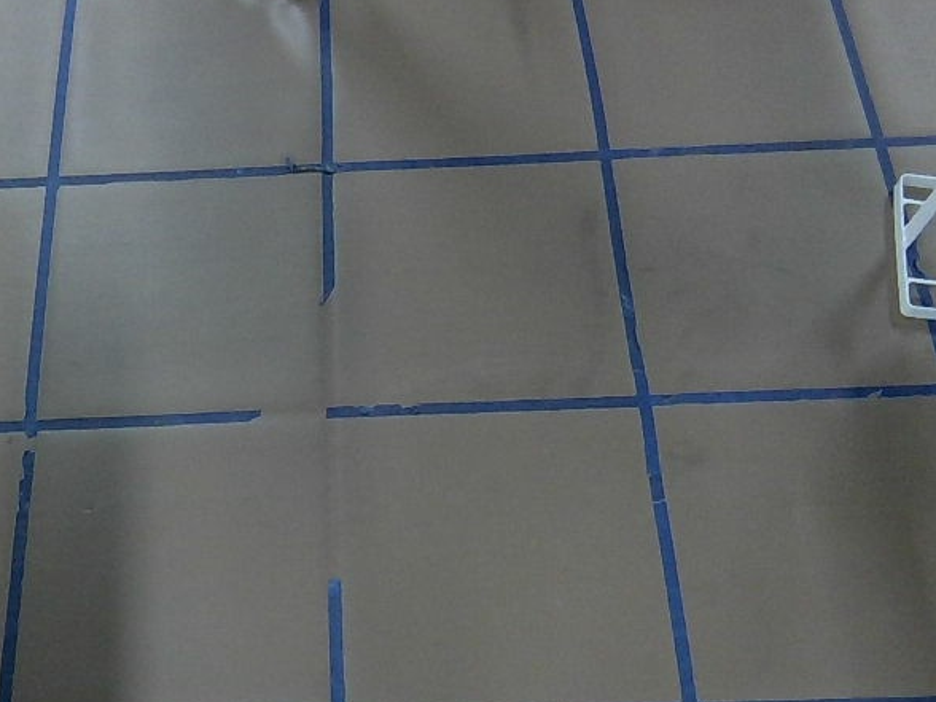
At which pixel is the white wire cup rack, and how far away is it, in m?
(932, 214), 0.886 m
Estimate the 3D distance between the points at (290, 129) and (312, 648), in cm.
47.1
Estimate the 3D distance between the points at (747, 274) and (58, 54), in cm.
65.4
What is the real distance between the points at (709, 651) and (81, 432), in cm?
50.3
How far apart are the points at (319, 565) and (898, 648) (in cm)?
41.4
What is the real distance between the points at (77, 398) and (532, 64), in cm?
51.5
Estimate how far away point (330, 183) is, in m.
0.978
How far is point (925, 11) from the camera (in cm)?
101.6
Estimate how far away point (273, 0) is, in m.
1.062
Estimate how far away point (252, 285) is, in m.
0.939
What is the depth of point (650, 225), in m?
0.939
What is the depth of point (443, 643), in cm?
80.4
